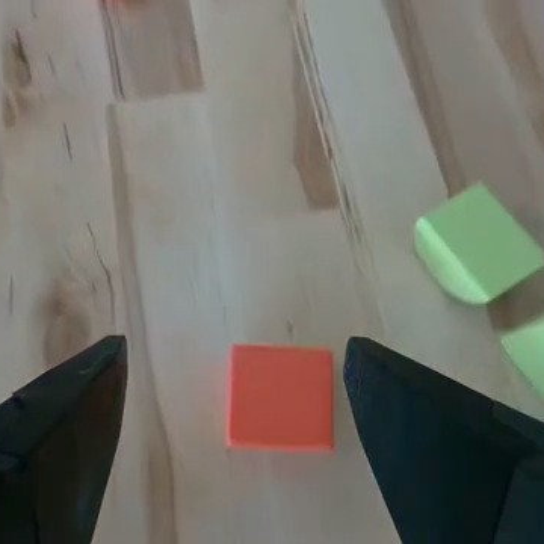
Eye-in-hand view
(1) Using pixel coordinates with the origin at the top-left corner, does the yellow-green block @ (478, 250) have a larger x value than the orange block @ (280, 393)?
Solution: Yes.
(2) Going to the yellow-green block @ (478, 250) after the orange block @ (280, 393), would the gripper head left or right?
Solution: Right.
